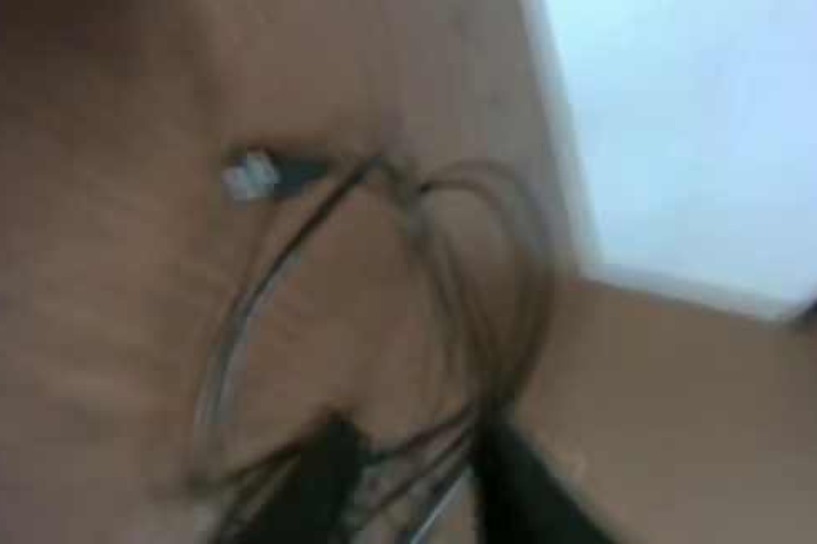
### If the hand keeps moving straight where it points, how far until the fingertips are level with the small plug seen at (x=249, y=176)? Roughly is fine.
11 centimeters

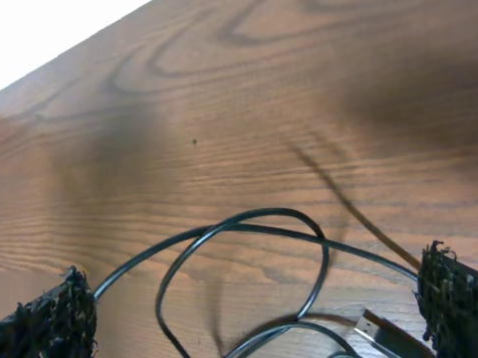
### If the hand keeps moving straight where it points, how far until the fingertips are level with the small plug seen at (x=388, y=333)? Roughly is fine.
8 centimeters

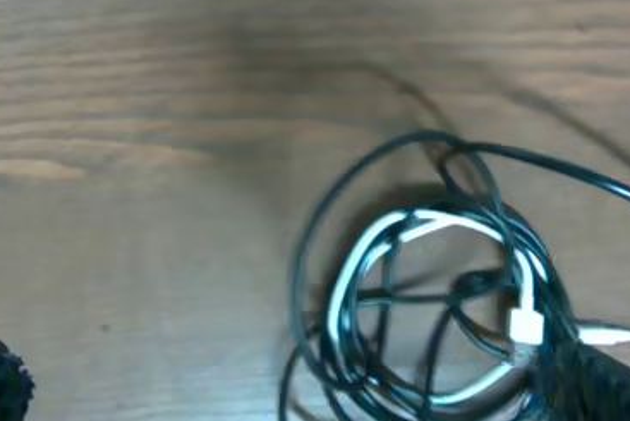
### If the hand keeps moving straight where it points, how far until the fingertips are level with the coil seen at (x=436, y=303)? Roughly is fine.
16 centimeters

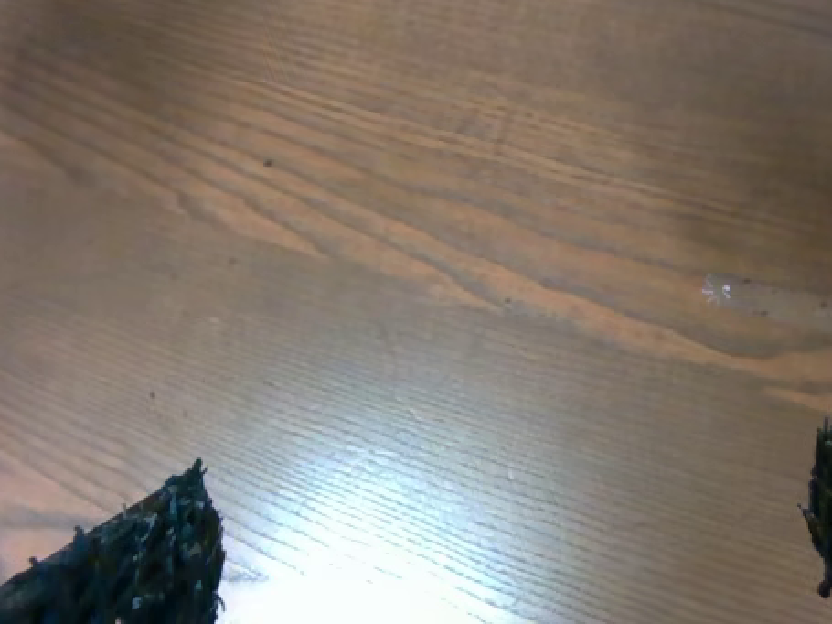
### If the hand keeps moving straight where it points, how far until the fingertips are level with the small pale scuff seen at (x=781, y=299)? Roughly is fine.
20 centimeters

